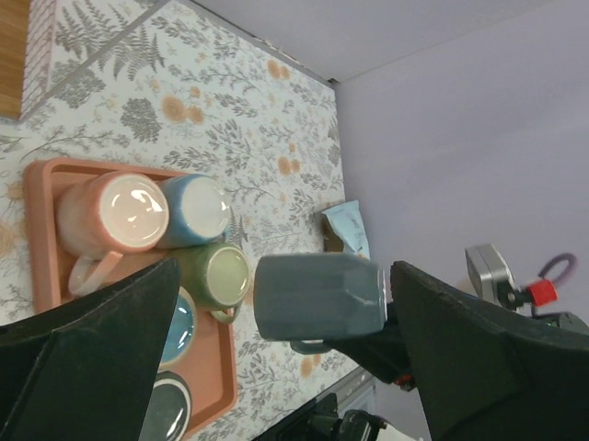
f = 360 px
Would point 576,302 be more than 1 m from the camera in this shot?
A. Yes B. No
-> B. No
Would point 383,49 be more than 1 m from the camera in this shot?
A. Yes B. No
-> B. No
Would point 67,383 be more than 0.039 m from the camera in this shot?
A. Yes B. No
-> A. Yes
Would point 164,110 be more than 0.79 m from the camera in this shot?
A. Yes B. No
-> B. No
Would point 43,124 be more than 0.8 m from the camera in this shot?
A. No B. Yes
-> A. No
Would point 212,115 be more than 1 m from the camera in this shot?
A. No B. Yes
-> A. No
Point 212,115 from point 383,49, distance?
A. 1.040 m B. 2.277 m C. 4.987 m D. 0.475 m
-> D. 0.475 m
